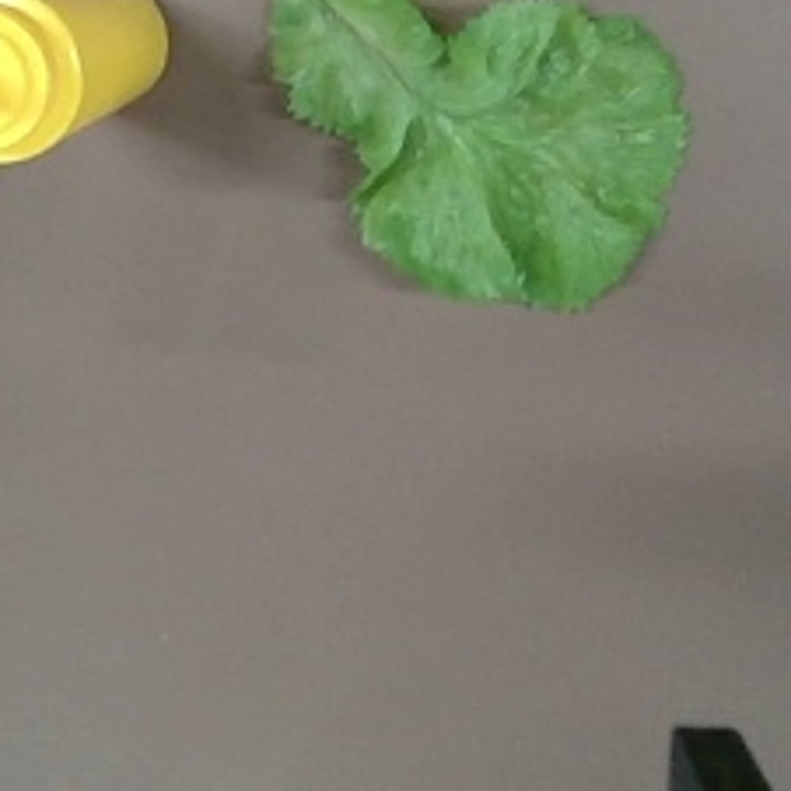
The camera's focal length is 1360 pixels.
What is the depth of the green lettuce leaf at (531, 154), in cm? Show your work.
Real size ≈ 14.1 cm
Endpoints: (289, 89), (668, 191)
Size in the image = √((668 - 289)² + (191 - 89)²) = 392 px
Depth = focal length · real size / size in the image = 1360 · 14.1 / 392 = 48.9 cm
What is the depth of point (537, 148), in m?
0.48
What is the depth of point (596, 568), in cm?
53.2
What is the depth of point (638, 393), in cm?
51.4
